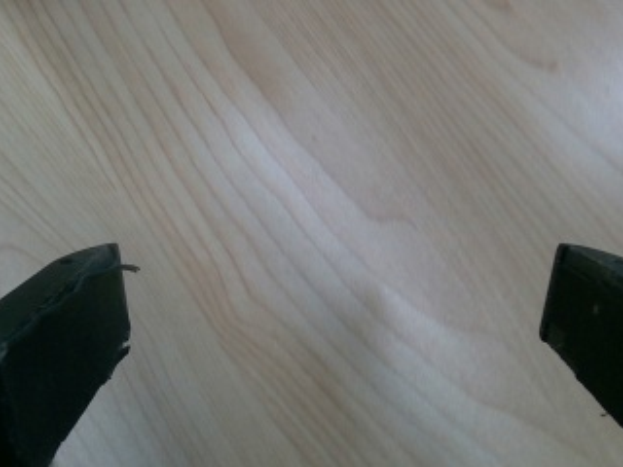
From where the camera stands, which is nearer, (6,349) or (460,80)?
(6,349)

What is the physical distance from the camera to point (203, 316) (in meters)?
0.149

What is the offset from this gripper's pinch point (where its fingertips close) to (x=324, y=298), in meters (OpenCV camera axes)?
(-0.001, 0.017, 0.043)

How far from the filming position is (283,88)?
0.548 feet

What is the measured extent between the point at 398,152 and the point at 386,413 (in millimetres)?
98

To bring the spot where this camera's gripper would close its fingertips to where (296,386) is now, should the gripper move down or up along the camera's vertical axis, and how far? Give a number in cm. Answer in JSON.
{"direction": "down", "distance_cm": 4.8}

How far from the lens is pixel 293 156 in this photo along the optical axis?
163 millimetres

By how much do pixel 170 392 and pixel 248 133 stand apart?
98mm

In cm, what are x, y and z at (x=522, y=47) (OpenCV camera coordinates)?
(9.1, -8.0, 18.3)

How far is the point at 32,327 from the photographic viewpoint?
59mm

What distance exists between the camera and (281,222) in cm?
15.8

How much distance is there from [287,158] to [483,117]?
8.3cm

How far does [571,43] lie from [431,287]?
0.126 metres

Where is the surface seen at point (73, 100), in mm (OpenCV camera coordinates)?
(-90, -50, 157)

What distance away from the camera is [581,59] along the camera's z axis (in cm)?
18.6

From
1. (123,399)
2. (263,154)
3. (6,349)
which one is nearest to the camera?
(6,349)

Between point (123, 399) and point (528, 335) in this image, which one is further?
point (528, 335)

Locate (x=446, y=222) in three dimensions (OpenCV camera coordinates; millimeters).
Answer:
(52, -4, 166)

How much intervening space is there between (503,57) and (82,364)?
19.0cm

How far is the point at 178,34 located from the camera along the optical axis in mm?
166

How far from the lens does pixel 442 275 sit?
6.39 inches

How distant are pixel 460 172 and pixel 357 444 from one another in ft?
0.360

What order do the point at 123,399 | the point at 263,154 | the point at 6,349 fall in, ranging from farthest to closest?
1. the point at 263,154
2. the point at 123,399
3. the point at 6,349

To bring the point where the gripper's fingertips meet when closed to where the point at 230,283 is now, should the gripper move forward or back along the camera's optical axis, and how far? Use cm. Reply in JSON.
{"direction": "forward", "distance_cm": 4.0}

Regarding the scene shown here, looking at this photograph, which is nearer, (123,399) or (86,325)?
(86,325)

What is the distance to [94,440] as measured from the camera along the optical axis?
0.138 metres

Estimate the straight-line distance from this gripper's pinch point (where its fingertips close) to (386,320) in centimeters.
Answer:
5.6
